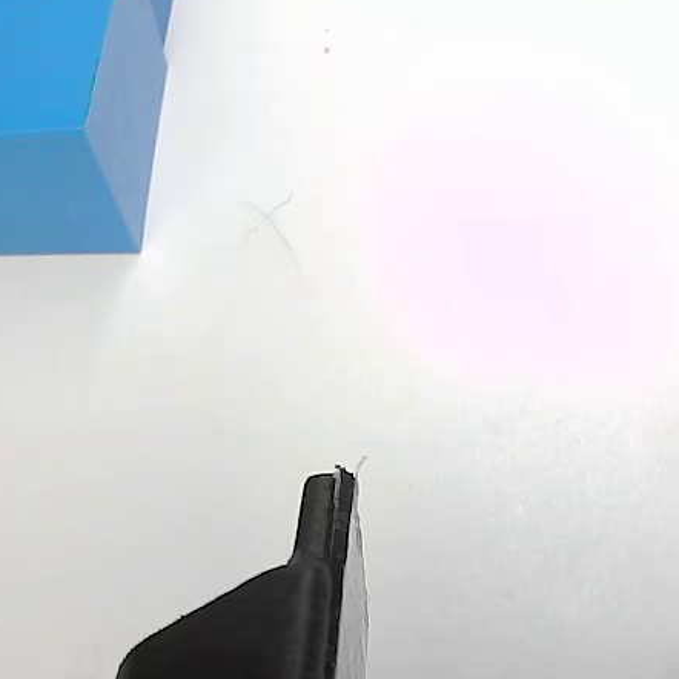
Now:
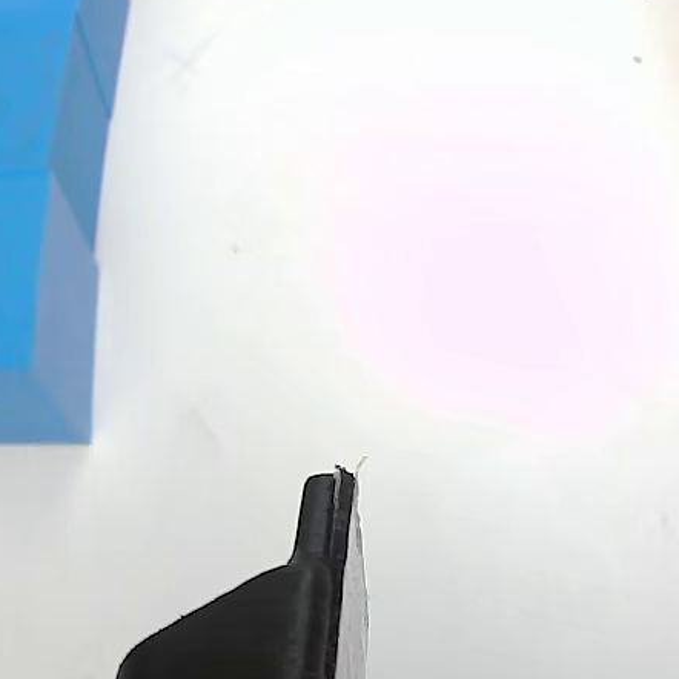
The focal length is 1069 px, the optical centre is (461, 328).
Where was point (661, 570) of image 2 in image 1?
out of view
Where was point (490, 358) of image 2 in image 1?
[631, 189]
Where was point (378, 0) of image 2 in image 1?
out of view
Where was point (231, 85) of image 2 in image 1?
out of view
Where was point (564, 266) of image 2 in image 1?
out of view
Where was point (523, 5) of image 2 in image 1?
out of view
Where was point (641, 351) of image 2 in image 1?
out of view
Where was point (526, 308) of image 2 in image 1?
[669, 141]
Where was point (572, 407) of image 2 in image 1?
out of view
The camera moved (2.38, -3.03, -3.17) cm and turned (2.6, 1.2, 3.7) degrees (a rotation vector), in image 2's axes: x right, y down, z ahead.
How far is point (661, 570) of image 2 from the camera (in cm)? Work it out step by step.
In image 1: out of view, so can't triangulate
Depth ≈ 24.8 cm
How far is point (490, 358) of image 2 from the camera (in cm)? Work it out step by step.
In image 1: (631, 189)
Lens distortion: small
With the camera's turn undone = (631, 189) rotated by (-2.6, -1.2, -3.7) degrees = (600, 229)
Disparity in y = 229 − 358 = -129 px
Pixels from centre = 229 − 328 = -99 px
Depth = (focal length × move down − pixels from centre × move ahead) / disparity = (1069 × (-3.03) − (-99) × (-3.17)) / (-129) = (-3239.07 − 313.83) / (-129) = -3552.9 / (-129) = 27.5 cm
